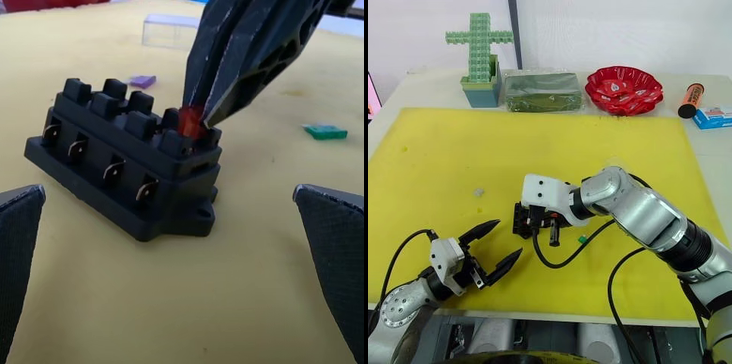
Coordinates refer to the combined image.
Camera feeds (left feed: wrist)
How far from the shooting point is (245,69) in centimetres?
11.3

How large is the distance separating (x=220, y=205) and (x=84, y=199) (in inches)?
2.11

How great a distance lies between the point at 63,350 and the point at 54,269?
29 millimetres

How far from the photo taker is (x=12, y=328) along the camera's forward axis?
0.076 meters

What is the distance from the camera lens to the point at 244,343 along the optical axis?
0.099m

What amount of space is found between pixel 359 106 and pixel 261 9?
7.05 inches

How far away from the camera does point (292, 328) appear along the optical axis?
0.103 metres

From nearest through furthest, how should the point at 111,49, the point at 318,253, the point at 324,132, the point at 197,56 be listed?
the point at 318,253 < the point at 197,56 < the point at 324,132 < the point at 111,49

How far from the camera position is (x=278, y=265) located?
12.8 cm

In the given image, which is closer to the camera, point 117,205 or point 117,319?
point 117,319

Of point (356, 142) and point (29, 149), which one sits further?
point (356, 142)

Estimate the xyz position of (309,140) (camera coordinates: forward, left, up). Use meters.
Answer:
(0.213, -0.070, 0.024)

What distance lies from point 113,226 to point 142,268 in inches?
0.87

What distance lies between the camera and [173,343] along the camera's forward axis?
0.099 m

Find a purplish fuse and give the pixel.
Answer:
[143, 80]

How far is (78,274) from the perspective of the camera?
4.49 inches

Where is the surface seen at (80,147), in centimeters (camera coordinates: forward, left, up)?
(14.0, 4.0, 1.4)

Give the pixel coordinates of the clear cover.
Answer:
(171,30)

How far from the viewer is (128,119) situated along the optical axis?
0.425ft
